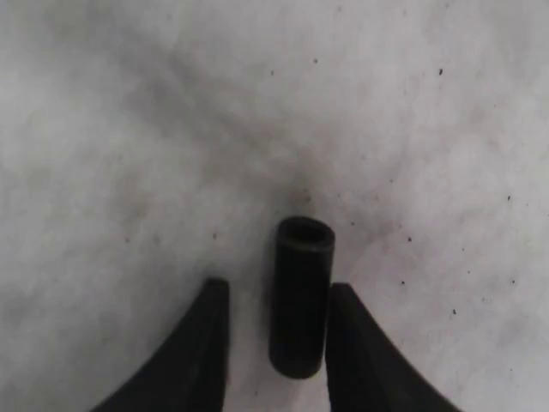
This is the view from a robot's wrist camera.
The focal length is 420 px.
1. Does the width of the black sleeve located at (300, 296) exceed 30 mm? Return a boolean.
False
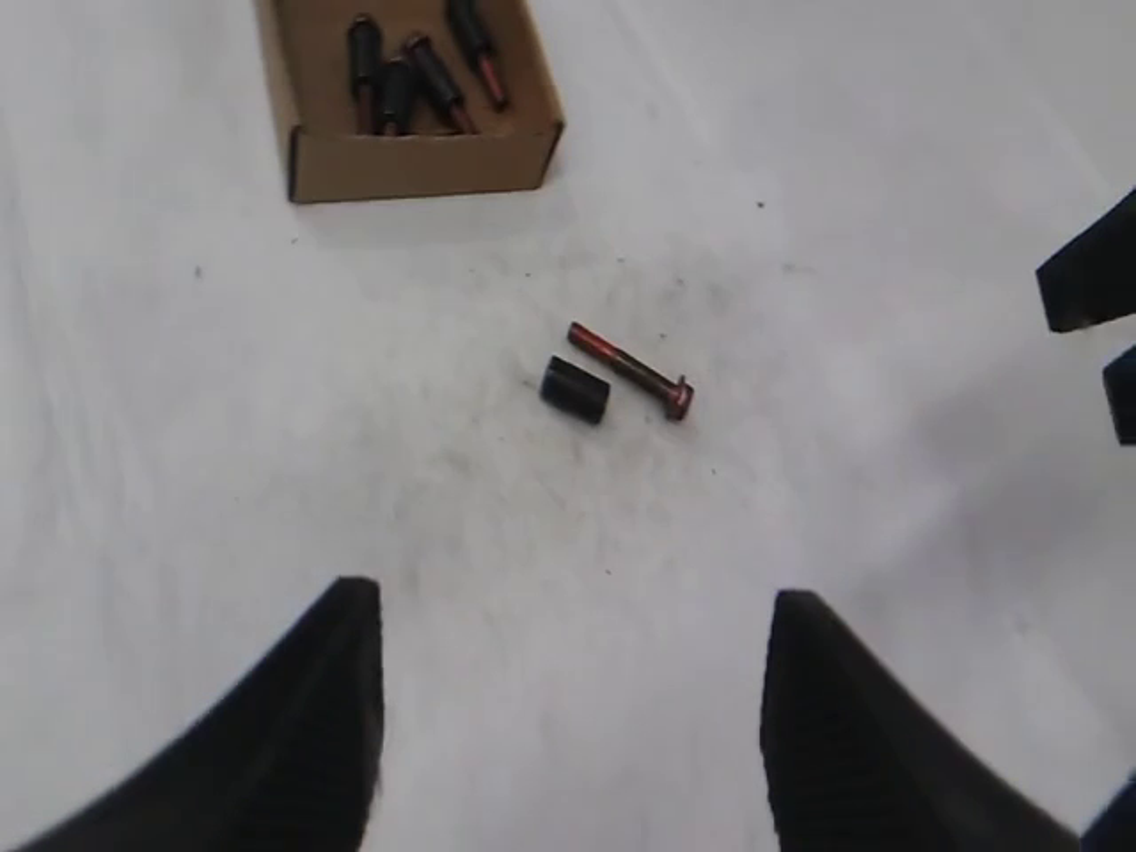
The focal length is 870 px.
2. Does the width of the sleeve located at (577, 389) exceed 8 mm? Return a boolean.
True
